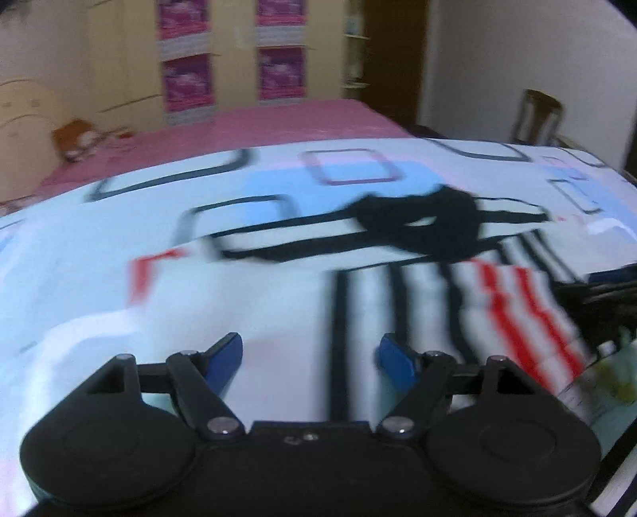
I need the actual distance from the surface at (453, 151) to the surface at (446, 364), not the on-screen one. Give it in cm.

45.0cm.

Find the depth of the surface at (390, 191). Give it in cm.

30.5cm.

Give me the depth of the surface at (446, 364). Give it in cm.

9.1cm.

